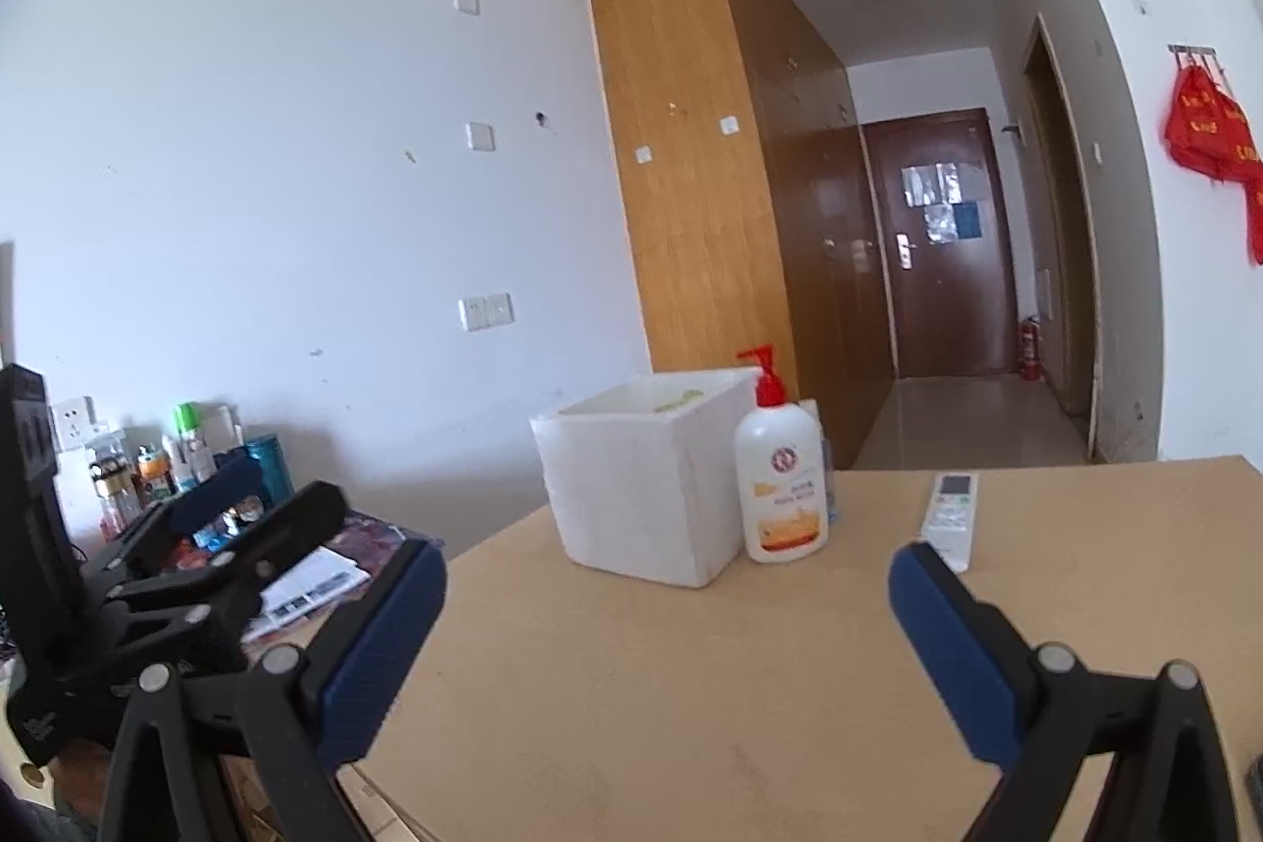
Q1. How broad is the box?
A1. 7 inches

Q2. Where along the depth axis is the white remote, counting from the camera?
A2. 17 inches

